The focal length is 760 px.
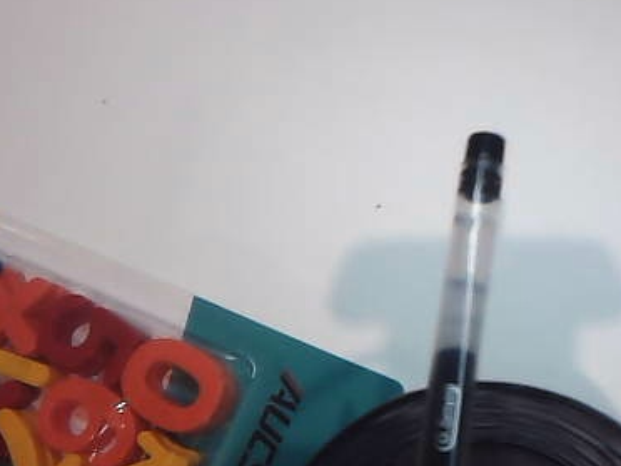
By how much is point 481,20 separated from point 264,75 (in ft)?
0.25

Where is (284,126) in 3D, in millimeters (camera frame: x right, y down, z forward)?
(-8, -36, 259)

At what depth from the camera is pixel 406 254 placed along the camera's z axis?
0.23 metres

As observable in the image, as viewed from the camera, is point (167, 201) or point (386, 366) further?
point (167, 201)

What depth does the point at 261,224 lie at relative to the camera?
0.25 m

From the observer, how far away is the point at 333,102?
0.26 meters

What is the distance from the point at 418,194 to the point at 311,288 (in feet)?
0.15

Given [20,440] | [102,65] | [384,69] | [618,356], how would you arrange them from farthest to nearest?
1. [102,65]
2. [384,69]
3. [20,440]
4. [618,356]

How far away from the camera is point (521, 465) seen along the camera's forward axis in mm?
200

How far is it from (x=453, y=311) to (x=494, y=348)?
10.2 centimetres

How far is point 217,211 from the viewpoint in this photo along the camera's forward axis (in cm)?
25.4

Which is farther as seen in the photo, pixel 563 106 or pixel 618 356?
pixel 563 106

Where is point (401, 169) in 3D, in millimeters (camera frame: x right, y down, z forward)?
(29, -20, 243)

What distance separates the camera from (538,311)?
217 millimetres

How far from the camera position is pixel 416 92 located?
251 mm

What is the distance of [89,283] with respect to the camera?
0.25 metres

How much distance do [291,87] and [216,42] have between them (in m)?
0.03

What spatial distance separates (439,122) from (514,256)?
0.05m

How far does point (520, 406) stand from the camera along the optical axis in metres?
0.12

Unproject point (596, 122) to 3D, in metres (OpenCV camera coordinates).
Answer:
(0.090, -0.035, 0.233)

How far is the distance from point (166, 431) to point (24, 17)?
0.17 metres

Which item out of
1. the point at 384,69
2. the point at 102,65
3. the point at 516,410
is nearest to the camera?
the point at 516,410

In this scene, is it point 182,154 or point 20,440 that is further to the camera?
point 182,154
